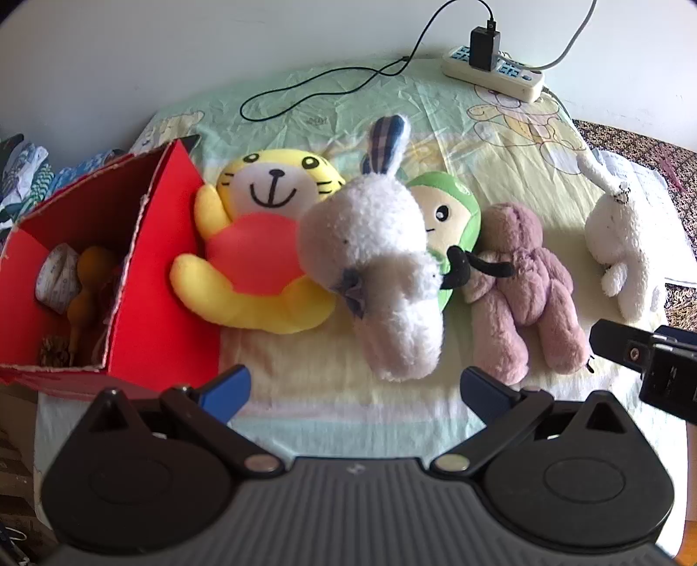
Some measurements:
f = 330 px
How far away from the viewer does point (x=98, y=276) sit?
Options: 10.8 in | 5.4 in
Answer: 10.8 in
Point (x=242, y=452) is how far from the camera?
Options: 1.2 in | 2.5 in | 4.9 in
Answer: 2.5 in
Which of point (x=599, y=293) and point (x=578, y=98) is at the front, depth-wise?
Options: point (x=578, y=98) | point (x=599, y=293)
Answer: point (x=599, y=293)
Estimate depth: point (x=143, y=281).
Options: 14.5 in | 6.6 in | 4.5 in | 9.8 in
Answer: 6.6 in
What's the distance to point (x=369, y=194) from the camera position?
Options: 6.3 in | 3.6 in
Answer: 6.3 in
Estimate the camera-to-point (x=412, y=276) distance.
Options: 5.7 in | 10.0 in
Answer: 5.7 in
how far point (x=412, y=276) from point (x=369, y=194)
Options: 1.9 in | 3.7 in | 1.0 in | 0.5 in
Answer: 1.9 in
